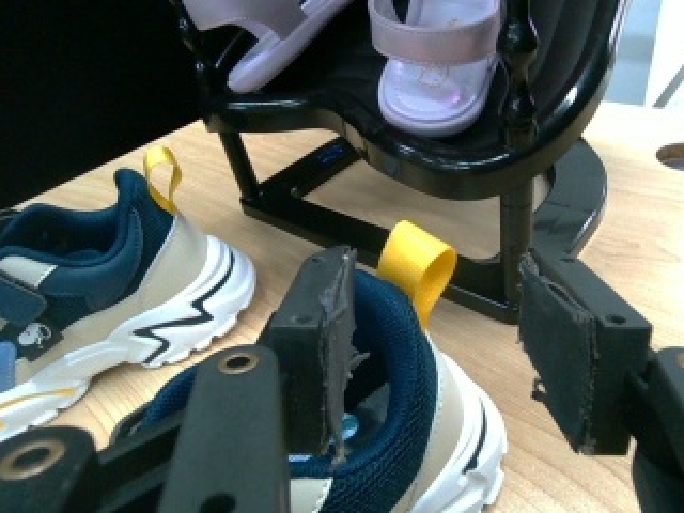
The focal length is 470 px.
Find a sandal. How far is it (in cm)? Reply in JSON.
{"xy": [439, 48], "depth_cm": 18.4}
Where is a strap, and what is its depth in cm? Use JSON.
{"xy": [417, 261], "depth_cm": 14.9}
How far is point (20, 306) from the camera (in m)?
0.227
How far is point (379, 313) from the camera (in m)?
0.148
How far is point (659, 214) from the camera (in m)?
0.319
